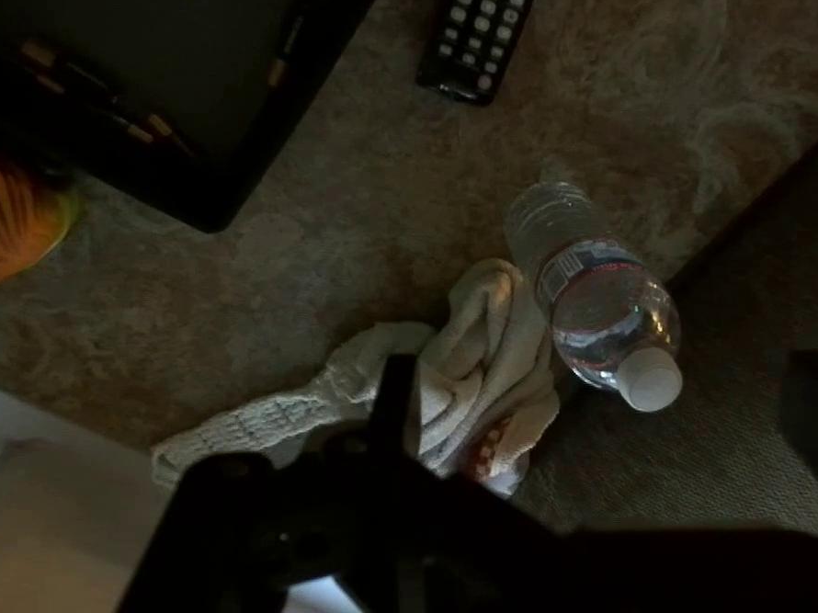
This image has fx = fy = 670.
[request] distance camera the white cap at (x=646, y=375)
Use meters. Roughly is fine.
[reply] 0.30m
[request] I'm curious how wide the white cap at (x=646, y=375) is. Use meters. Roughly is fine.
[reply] 0.03m
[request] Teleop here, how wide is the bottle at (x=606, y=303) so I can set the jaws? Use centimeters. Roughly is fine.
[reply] 6cm
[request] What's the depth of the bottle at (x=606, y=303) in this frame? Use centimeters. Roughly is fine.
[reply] 33cm
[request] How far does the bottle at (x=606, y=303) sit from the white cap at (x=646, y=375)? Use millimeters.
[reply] 46mm
